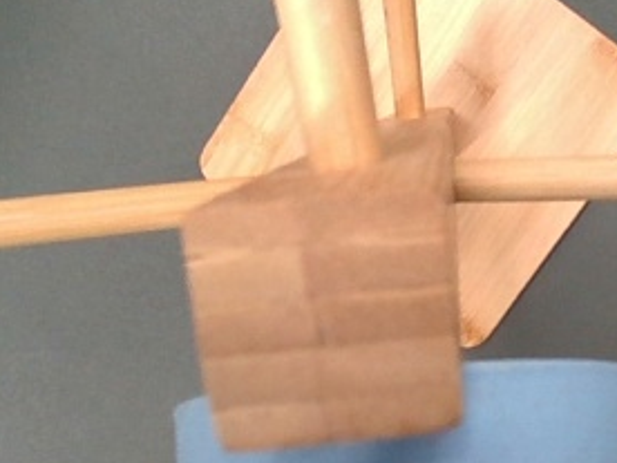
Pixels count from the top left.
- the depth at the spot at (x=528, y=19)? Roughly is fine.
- Approximately 40 centimetres.
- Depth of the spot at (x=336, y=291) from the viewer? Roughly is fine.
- The depth is 9 centimetres.
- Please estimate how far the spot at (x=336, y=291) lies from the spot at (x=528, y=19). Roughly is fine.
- approx 34 centimetres
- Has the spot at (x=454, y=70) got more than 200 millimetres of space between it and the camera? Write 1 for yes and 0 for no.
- 1
